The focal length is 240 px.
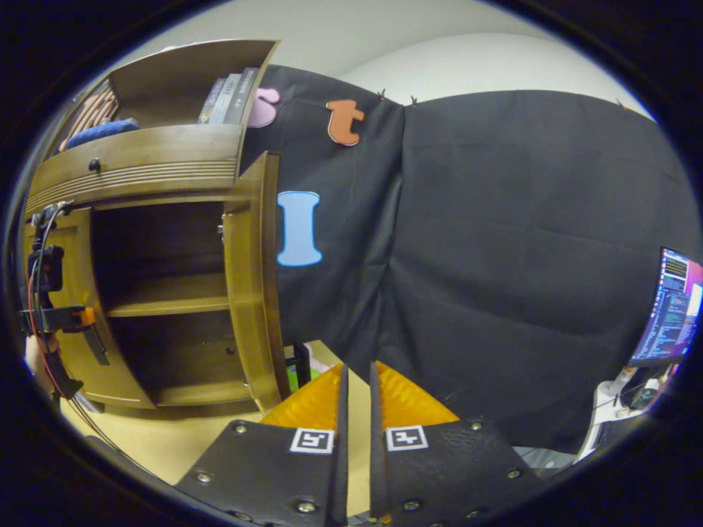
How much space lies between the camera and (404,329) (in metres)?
1.043

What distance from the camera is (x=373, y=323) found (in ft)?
3.722

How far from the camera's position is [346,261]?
101.0 centimetres

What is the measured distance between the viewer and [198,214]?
0.614m

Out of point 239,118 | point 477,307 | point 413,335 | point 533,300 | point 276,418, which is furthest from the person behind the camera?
point 413,335

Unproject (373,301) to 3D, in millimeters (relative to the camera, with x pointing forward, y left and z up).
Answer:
(1125, -105, -208)

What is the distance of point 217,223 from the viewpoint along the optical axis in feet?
2.146

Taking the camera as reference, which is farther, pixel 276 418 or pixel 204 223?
pixel 204 223

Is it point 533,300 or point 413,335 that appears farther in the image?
point 413,335

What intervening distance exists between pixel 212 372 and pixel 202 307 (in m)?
0.313

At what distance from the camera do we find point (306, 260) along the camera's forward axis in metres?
0.918

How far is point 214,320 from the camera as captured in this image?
723mm

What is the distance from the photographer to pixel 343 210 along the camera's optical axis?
98.5cm

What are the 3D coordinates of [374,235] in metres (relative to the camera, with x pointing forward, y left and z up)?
(1.085, -0.107, 0.150)

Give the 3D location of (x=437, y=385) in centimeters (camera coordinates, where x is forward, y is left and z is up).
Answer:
(87.6, -38.6, -62.1)

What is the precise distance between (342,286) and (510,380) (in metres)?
0.834

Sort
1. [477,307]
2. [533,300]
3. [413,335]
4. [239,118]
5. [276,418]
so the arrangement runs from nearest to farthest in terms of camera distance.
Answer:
1. [276,418]
2. [239,118]
3. [533,300]
4. [477,307]
5. [413,335]

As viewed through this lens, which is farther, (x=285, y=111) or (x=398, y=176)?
(x=398, y=176)

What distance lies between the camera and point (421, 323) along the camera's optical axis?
0.956 m

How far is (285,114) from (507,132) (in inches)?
36.01

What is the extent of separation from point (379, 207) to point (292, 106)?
0.691 metres

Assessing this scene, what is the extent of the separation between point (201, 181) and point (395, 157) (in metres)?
0.952

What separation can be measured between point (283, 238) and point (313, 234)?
0.127m
